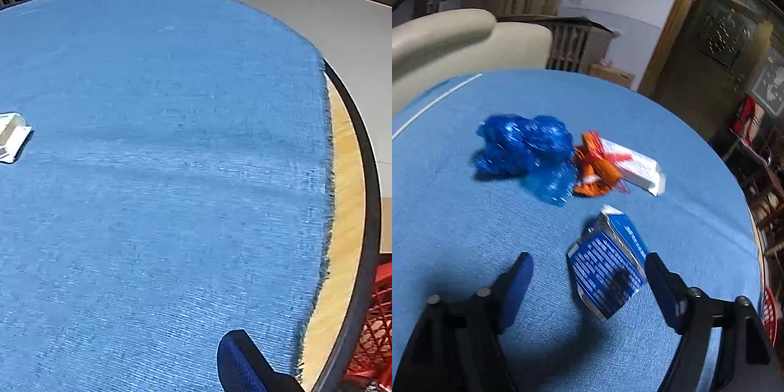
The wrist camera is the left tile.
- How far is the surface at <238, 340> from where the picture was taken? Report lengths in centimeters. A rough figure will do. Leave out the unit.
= 11
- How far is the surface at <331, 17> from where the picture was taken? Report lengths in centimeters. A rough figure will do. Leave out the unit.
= 178
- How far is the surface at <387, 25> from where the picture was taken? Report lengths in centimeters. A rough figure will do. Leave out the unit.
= 170
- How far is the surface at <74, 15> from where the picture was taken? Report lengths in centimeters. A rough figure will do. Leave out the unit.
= 53
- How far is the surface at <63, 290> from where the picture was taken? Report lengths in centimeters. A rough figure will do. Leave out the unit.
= 22
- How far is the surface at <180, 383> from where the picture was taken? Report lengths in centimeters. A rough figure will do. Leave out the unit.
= 18
